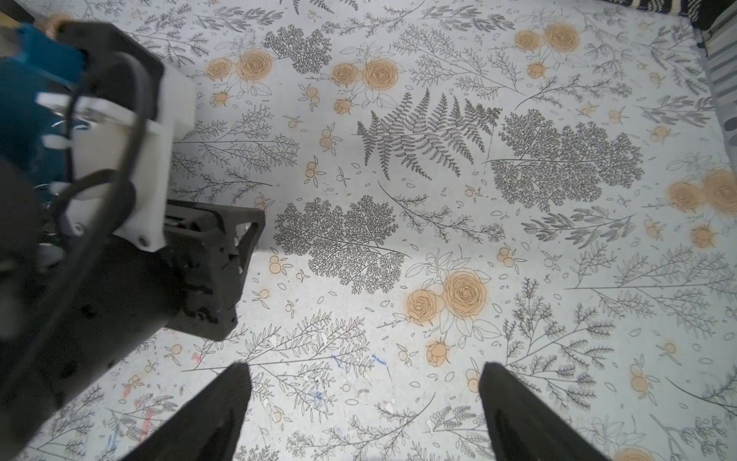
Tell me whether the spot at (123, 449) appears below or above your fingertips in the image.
below
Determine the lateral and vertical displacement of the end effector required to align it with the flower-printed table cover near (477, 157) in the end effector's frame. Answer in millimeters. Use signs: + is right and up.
(+114, +32)
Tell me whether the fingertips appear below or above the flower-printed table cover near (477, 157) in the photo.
below
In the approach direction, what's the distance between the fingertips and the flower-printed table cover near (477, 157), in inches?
8.2
